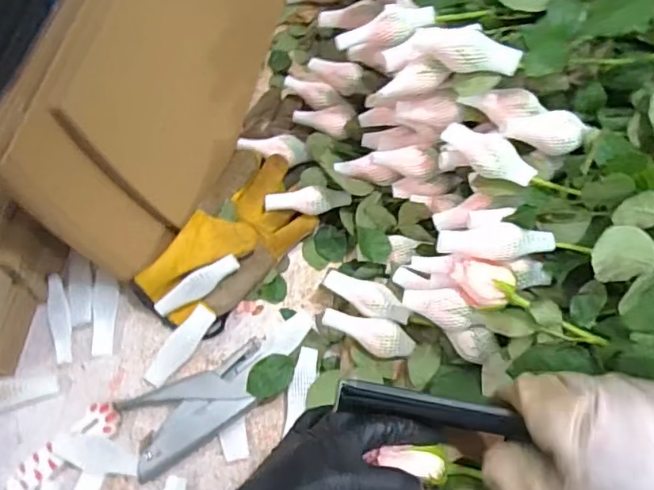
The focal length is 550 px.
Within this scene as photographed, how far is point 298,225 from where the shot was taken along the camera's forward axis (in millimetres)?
587

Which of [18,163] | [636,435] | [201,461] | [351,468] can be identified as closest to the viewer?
[636,435]

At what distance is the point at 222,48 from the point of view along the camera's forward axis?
65.2 centimetres

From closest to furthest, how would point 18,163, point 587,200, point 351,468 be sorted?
point 351,468, point 18,163, point 587,200

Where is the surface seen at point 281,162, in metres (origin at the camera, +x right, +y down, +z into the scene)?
(-0.048, -0.086, 0.579)

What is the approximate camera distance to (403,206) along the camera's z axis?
563mm

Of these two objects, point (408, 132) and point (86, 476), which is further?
point (408, 132)

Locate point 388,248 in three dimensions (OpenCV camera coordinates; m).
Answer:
(0.061, 0.004, 0.561)

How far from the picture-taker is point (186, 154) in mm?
594

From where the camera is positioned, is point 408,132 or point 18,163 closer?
point 18,163

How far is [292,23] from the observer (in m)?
0.739

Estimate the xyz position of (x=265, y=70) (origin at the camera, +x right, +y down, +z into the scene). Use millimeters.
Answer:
(-81, -225, 716)

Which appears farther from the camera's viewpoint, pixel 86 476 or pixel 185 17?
pixel 185 17

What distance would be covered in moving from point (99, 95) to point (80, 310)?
0.226 meters

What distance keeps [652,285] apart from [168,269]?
41.8 centimetres

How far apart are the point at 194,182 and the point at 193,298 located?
137mm

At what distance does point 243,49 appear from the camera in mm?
693

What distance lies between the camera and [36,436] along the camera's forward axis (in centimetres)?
51.0

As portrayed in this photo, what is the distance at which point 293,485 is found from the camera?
0.312 meters

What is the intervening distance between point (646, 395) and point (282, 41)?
594 millimetres

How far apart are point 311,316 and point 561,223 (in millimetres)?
242

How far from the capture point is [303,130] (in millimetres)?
643

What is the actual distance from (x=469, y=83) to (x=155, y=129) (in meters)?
0.298
